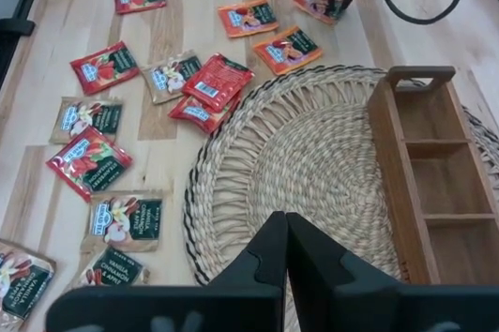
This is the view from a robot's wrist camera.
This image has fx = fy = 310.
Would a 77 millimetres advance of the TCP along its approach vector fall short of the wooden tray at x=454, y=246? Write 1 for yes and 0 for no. 1
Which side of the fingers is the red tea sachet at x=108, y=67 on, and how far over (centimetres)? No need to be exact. 21 centimetres to the left
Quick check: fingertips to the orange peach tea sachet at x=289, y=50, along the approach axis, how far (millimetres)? around 356 millimetres
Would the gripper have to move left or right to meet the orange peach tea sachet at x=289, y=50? right
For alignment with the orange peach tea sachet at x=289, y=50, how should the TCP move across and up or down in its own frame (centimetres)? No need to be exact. 3 centimetres to the right, 6 centimetres up
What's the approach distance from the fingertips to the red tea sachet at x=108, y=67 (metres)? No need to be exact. around 0.33 metres
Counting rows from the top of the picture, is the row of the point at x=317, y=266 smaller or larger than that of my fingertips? larger
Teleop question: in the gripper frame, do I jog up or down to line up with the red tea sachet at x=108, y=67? up
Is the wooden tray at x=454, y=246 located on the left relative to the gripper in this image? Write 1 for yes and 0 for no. 0
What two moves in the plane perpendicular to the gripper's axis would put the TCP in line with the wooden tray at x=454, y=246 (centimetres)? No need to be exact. 18 centimetres to the right, 12 centimetres down
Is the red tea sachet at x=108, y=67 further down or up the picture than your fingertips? up
